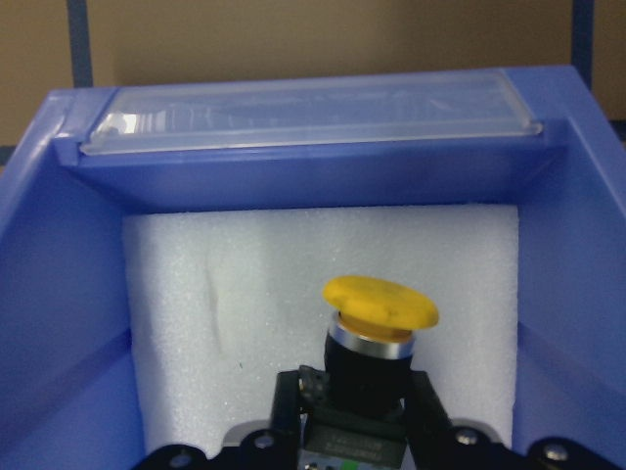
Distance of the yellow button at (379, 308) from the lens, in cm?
14.0 cm.

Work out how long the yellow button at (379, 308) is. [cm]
3.6 cm.

